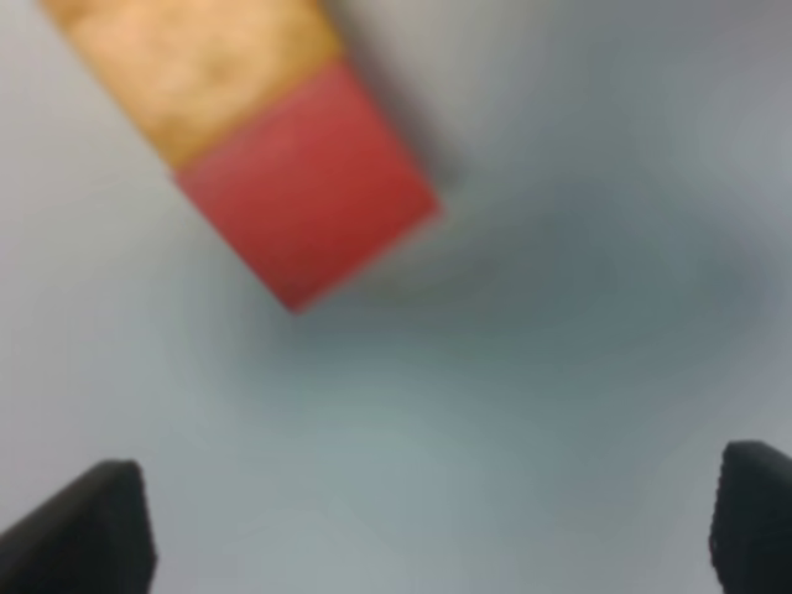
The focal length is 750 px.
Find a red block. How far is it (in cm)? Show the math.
Location: (314, 186)
Edges: (232, 245), (393, 134)
Span in the image = sqrt((393 - 232)**2 + (245 - 134)**2) = 196 px
Physical span ~ 4.2 cm
Depth = focal length * physical span / span in the image = 750 * 4.2 / 196 = 16.1 cm
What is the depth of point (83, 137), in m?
0.19
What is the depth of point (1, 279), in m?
0.20
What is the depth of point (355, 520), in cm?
23.4
